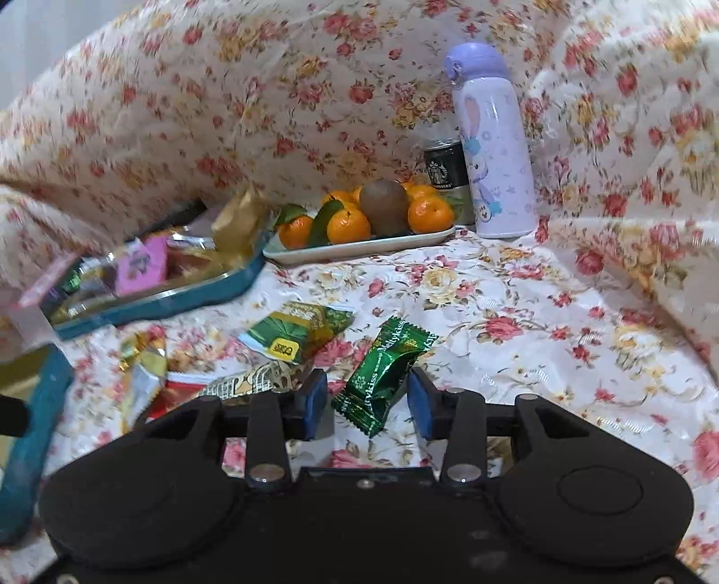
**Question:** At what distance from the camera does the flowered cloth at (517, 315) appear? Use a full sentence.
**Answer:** The distance between the lens and the flowered cloth at (517, 315) is 202 mm.

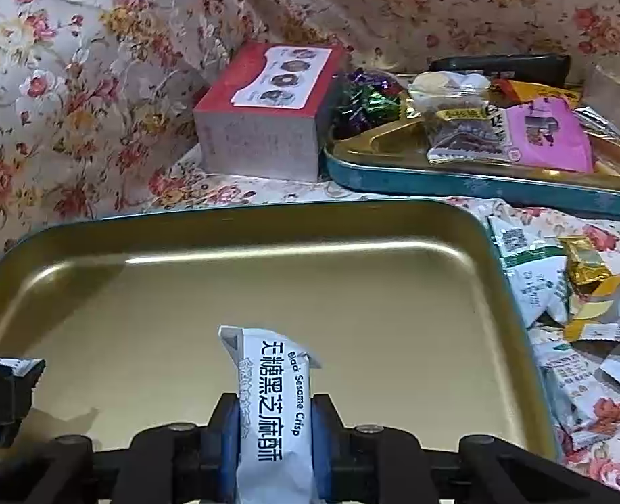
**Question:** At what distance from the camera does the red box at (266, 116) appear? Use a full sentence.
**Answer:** The distance between the lens and the red box at (266, 116) is 375 mm.

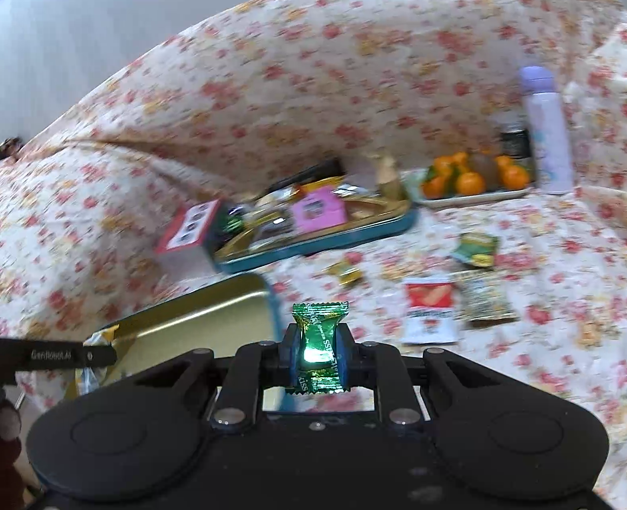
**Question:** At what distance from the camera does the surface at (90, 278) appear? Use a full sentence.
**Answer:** The distance between the lens and the surface at (90, 278) is 353 mm.

